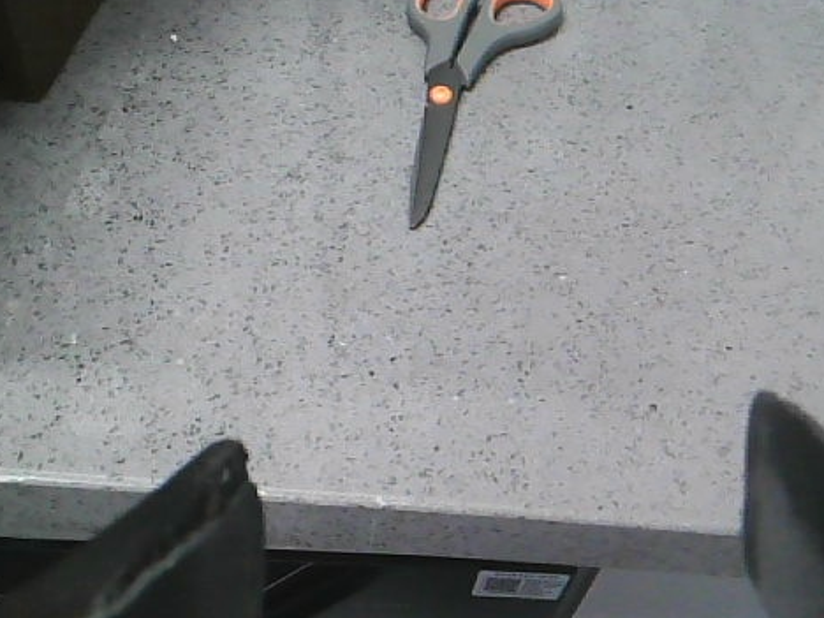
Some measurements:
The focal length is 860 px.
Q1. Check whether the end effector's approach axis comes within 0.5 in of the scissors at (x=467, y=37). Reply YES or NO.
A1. NO

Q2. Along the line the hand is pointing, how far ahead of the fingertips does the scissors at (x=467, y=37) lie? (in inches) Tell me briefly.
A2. 13.9 in forward.

